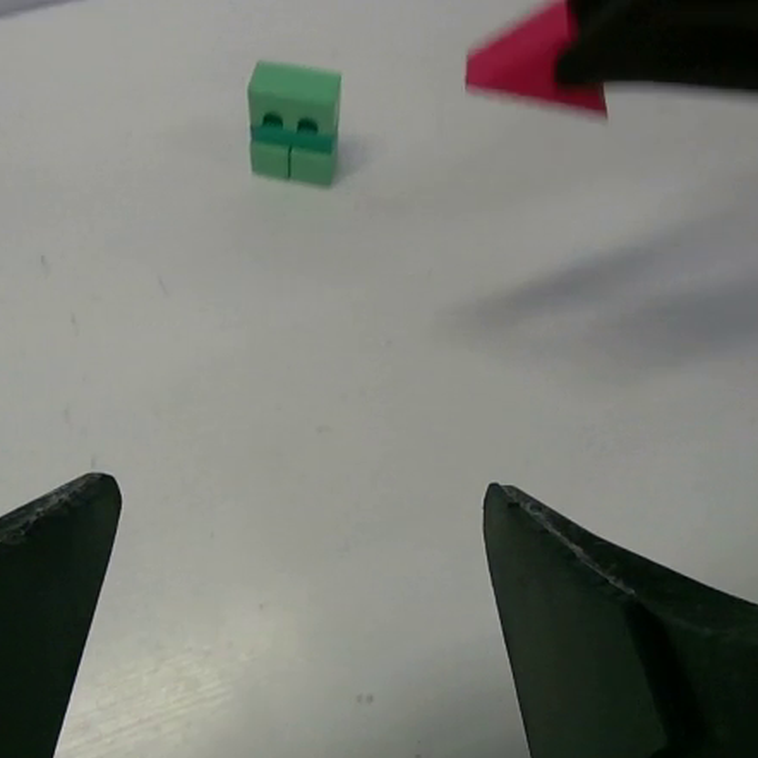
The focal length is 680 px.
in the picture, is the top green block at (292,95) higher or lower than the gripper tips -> Higher
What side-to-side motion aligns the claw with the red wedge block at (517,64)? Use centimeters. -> Right 7.7 centimeters
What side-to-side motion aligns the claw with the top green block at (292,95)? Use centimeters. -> Left 1.8 centimeters
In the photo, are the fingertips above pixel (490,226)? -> No
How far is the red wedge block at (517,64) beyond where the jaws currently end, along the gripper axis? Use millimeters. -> 182 millimeters
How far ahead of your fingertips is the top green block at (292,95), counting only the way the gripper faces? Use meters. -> 0.365 meters
